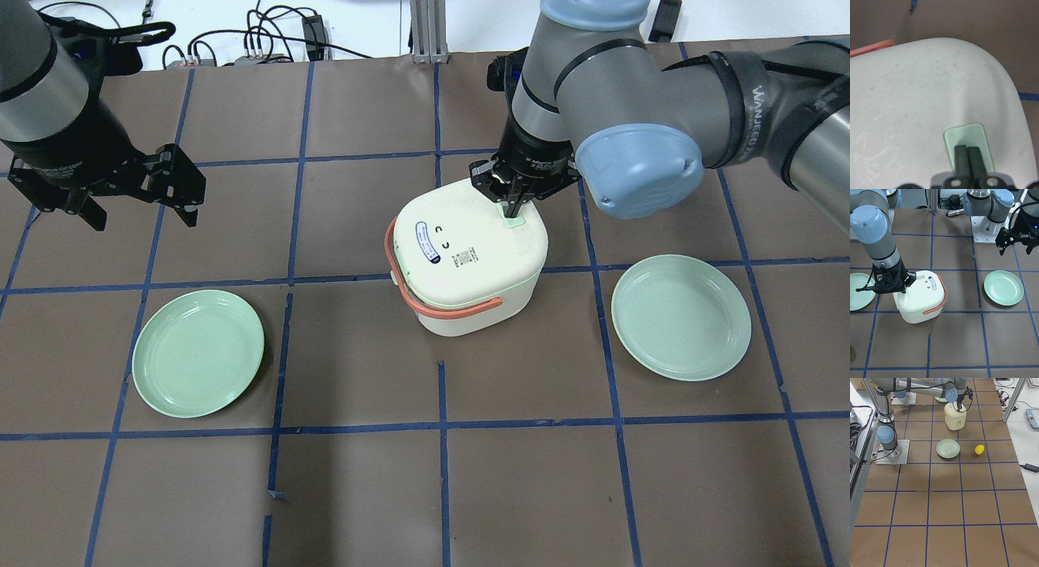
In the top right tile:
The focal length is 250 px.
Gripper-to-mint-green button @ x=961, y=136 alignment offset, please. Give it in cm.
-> 0.4 centimeters left / 1.7 centimeters up
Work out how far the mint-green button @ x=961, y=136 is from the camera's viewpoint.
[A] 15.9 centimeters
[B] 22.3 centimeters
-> A
